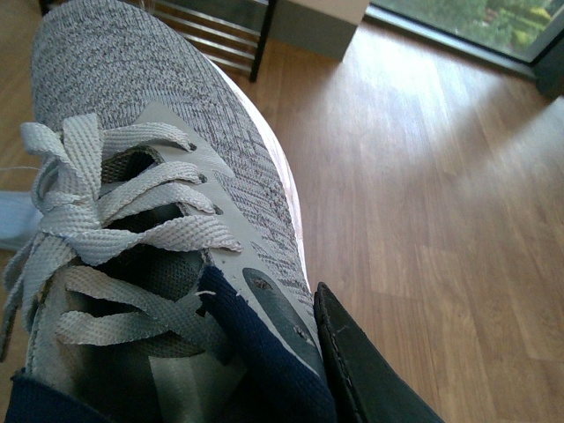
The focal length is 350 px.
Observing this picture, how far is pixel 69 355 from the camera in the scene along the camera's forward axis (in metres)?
0.082

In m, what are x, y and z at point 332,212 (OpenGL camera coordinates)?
(0.106, 0.006, -0.742)

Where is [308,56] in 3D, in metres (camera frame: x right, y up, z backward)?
(0.084, 0.498, -1.094)

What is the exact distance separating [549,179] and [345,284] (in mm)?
911

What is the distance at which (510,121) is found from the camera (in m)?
1.271

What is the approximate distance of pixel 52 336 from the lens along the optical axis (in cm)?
8.0

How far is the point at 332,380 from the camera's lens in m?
0.071

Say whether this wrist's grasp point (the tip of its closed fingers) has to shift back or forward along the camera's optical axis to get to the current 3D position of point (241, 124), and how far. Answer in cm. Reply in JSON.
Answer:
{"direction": "forward", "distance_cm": 3.8}

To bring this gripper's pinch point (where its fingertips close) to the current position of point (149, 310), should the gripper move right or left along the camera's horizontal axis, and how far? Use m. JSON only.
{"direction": "left", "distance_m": 0.042}

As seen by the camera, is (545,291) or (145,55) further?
(545,291)

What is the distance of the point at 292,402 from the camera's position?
5.9cm

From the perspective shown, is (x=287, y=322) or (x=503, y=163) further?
(x=503, y=163)

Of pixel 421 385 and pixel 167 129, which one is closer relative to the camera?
pixel 167 129

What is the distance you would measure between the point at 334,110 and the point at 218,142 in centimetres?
87.9

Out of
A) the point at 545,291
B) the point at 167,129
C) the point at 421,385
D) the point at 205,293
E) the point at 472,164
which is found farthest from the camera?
the point at 472,164

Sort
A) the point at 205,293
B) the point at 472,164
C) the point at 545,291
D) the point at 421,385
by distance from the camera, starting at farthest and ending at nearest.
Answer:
the point at 472,164, the point at 545,291, the point at 421,385, the point at 205,293

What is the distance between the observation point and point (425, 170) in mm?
925

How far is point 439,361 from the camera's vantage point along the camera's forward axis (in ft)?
2.058

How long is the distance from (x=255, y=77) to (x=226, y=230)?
3.012 ft

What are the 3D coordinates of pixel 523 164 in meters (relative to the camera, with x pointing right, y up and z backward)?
(0.779, 0.166, -1.120)

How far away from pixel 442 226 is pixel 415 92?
0.558 meters

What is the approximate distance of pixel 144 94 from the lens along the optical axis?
0.430 feet

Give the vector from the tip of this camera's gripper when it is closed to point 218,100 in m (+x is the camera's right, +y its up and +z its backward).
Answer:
(-0.034, 0.069, -0.040)

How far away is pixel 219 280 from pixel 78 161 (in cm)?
4.8

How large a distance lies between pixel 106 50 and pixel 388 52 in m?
1.351

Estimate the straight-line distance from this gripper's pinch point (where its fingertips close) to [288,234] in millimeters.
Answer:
23

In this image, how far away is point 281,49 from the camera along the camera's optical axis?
3.506 ft
